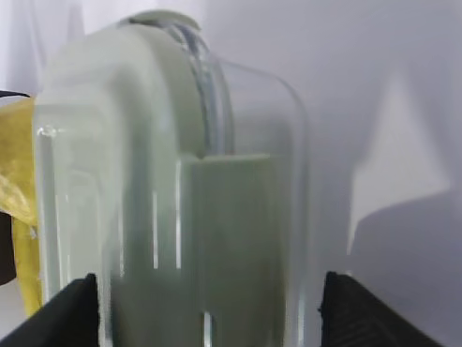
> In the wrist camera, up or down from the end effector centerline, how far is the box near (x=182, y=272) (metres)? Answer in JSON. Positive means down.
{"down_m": -0.022}
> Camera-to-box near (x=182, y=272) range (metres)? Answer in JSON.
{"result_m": 0.095}
